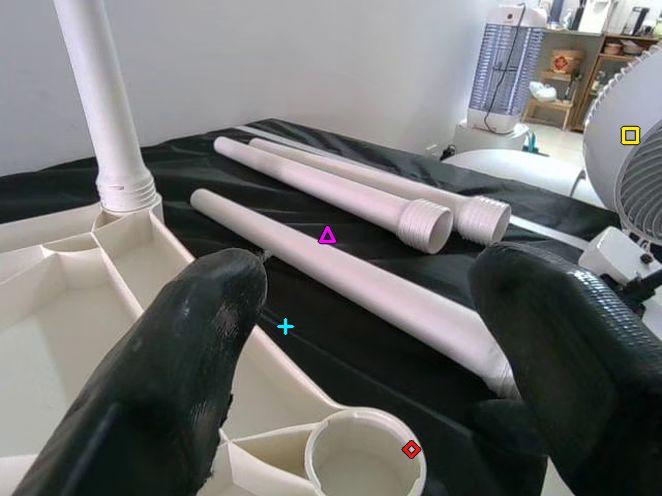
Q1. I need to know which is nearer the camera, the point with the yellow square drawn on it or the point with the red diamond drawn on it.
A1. the point with the red diamond drawn on it

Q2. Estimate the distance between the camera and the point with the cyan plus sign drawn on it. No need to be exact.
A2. 287 millimeters

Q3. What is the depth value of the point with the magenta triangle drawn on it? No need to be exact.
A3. 403 millimeters

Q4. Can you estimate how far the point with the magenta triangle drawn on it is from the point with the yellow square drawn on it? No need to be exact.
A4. 325 millimeters

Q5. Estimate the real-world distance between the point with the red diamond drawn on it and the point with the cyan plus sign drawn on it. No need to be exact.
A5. 123 millimeters

